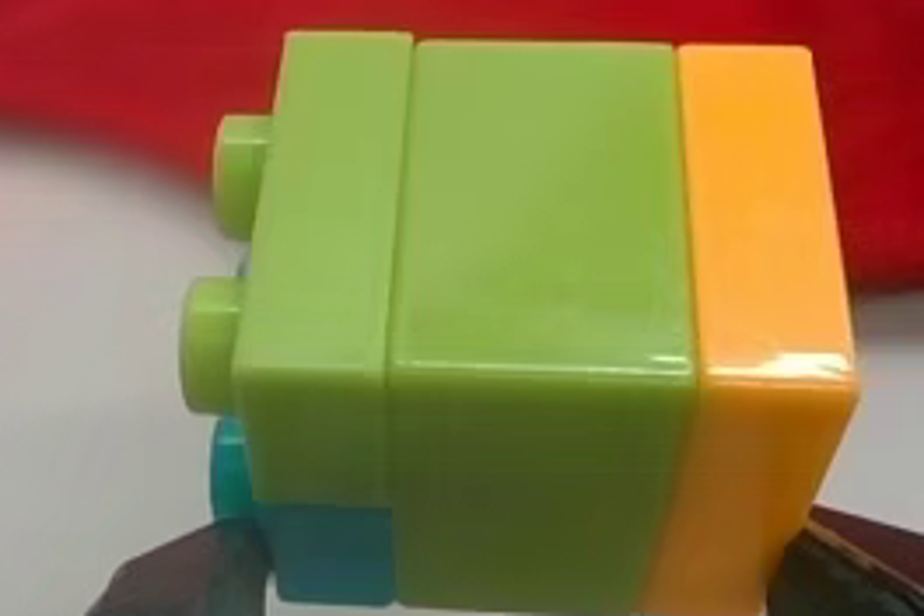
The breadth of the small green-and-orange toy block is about 42 millimetres.
